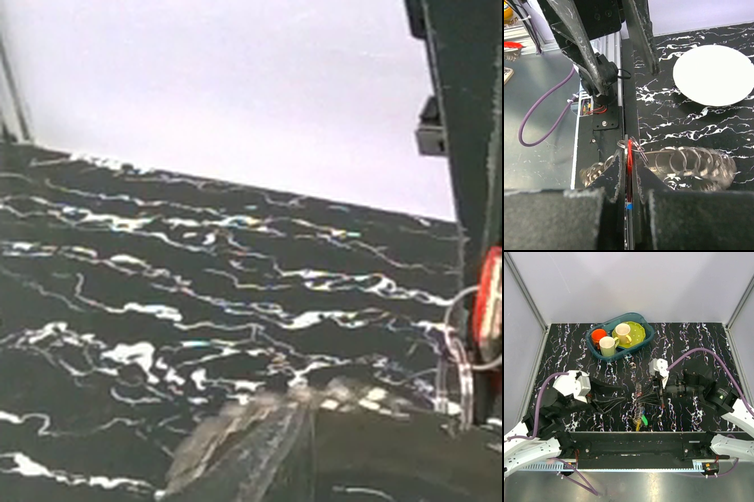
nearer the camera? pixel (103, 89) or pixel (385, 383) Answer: pixel (385, 383)
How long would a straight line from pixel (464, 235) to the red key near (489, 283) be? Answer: 0.016m
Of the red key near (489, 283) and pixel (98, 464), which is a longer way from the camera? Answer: pixel (98, 464)
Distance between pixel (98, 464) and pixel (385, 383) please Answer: 0.215m
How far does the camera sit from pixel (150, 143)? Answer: 1.002m
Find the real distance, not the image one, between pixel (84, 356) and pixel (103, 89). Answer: 0.370m
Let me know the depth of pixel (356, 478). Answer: 0.594m
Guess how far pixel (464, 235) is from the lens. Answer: 0.190m
